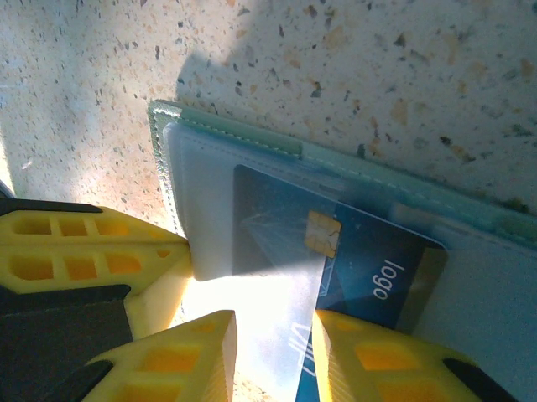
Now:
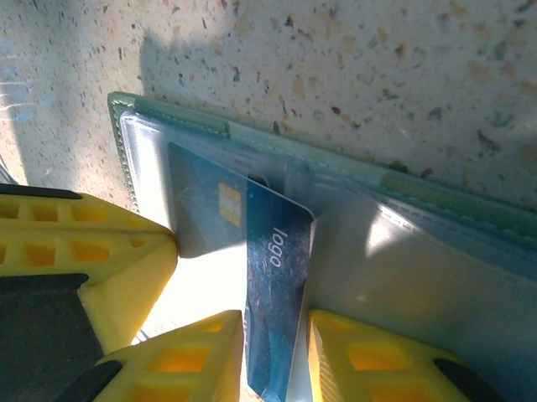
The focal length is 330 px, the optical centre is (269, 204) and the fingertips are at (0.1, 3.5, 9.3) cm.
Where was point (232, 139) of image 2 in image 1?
[305, 161]
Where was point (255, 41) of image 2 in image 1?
[349, 57]
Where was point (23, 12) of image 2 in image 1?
out of view
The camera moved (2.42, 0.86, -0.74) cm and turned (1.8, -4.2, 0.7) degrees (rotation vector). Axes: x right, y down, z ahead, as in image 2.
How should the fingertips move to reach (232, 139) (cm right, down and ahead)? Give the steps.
In image 1: (305, 161)
Lens distortion: small
With the camera's turn undone = (305, 161) rotated by (-1.8, 4.2, -0.7) degrees = (329, 171)
Disparity in x = 329 - 232 = 97 px
Pixels from centre = 329 - 269 = 60 px
Depth = (focal length · move right - pixels from centre · move ahead) / disparity = (330 · 2.42 - 60 · (-0.74)) / 97 = (798.6 - (-44.4)) / 97 = 843 / 97 = 8.7 cm
Right of the camera = (x - centre x) · depth / focal length = (232 - 269) · 8.7 / 330 = -1.0 cm
Down from the camera = (y - centre y) · depth / focal length = (139 - 204) · 8.7 / 330 = -1.7 cm
Offset = (right, down, depth) - fingertips = (-1.0, -1.7, 8.7) - (0.1, 3.5, 9.3) = (-1.1, -5.2, -0.6) cm
Between the fingers? no
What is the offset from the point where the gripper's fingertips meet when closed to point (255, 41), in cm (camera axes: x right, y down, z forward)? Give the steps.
In image 1: (349, 57)
Lens distortion: small
With the camera's turn undone = (349, 57) rotated by (-1.8, 4.2, -0.7) degrees = (372, 65)
Disparity in x = 372 - 255 = 117 px
Pixels from centre = 372 - 269 = 103 px
Depth = (focal length · move right - pixels from centre · move ahead) / disparity = (330 · 2.42 - 103 · (-0.74)) / 117 = (798.6 - (-76.22)) / 117 = 874.82 / 117 = 7.5 cm
Right of the camera = (x - centre x) · depth / focal length = (255 - 269) · 7.5 / 330 = -0.3 cm
Down from the camera = (y - centre y) · depth / focal length = (41 - 204) · 7.5 / 330 = -3.7 cm
Offset = (right, down, depth) - fingertips = (-0.3, -3.7, 7.5) - (0.1, 3.5, 9.3) = (-0.4, -7.2, -1.8) cm
Between the fingers? no
